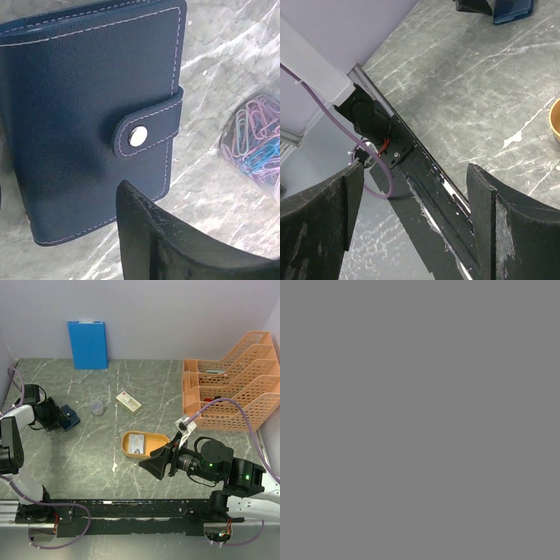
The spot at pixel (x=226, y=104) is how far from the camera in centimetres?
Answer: 21.7 centimeters
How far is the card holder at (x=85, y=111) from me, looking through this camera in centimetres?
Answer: 12.9 centimeters
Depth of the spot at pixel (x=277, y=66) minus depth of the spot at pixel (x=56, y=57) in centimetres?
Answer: 11.9 centimeters
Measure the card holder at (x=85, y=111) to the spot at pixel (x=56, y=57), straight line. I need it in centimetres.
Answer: 2.6 centimeters
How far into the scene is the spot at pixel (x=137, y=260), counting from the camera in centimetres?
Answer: 10.3 centimeters
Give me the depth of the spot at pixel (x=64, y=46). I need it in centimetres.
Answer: 11.0 centimeters
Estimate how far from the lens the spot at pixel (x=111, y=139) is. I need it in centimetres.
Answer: 14.3 centimeters
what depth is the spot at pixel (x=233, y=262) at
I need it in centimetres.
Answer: 6.6 centimeters
